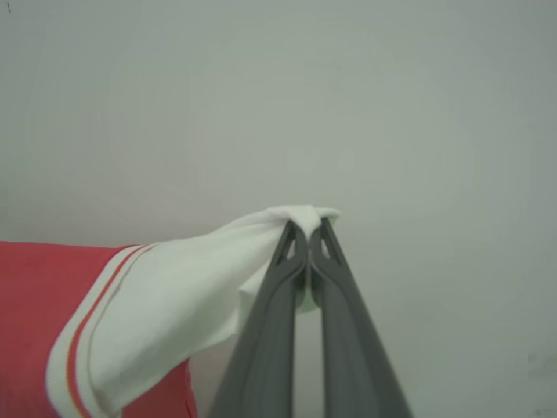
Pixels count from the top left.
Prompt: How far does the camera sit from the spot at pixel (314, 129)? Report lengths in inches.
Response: 11.7 inches

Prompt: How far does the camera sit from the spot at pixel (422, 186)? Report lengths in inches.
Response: 11.9 inches

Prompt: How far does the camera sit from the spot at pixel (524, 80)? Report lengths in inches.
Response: 10.0 inches

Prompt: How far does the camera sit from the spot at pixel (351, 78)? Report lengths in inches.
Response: 11.0 inches

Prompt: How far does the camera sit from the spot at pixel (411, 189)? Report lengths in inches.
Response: 12.0 inches

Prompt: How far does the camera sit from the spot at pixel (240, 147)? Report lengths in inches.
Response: 12.5 inches

